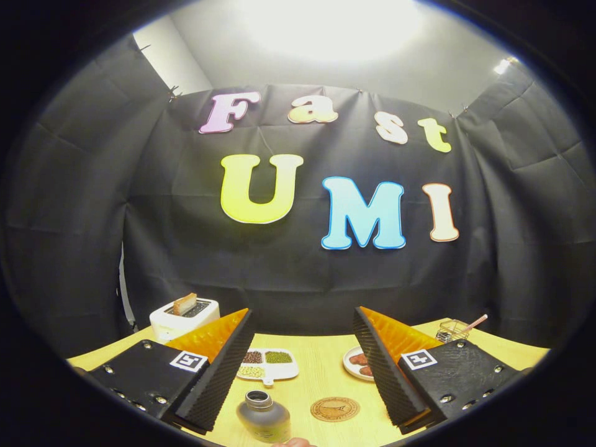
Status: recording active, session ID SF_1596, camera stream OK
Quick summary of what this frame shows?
A gripper's two jaws reach over a light wooden table with a toaster, food dishes and a bottle, in front of a black curtain with colourful letters on it.
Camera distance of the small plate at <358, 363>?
0.374 m.
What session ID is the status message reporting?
The session ID is SF_1596.
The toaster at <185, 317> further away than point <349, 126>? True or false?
False.
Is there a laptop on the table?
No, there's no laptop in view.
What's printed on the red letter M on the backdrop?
The letter M is blue, not red, and I don't see anything printed on it.
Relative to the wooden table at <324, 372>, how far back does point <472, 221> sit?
0.360 m.
